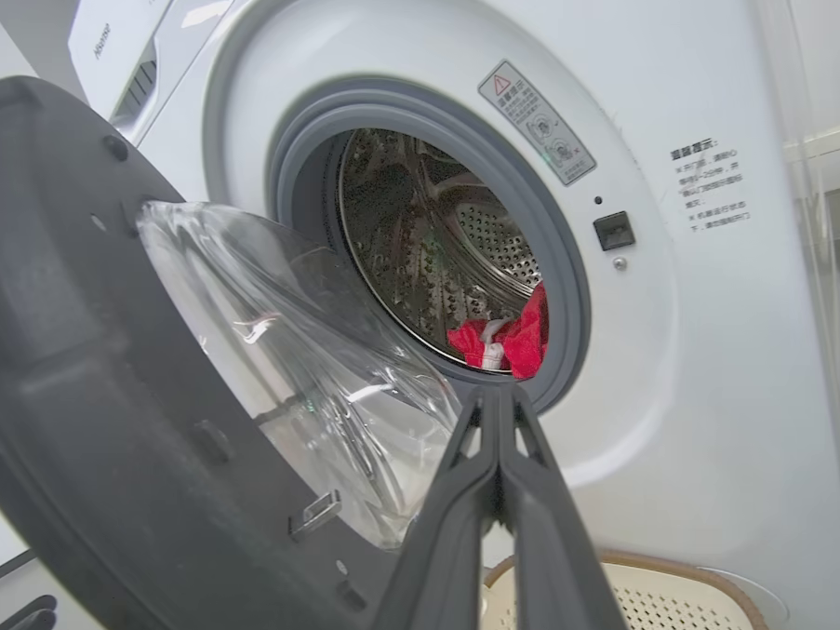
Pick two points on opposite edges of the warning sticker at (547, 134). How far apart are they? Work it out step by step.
Physical span ~ 8.2 cm
Edge pixels: (491, 72), (584, 175)
Span in the image = sqrt((584 - 491)**2 + (175 - 72)**2) = 139 px
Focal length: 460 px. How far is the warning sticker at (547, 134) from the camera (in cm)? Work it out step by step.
Distance from the camera = focal length * physical span / span in the image = 460 * 8.2 / 139 = 27.1 cm
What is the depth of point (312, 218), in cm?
45.8
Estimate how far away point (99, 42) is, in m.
0.382
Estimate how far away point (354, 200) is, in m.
0.536
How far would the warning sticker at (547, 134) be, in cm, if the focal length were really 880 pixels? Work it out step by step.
Distance from the camera = focal length * physical span / span in the image = 880 * 8.2 / 139 = 51.9 cm
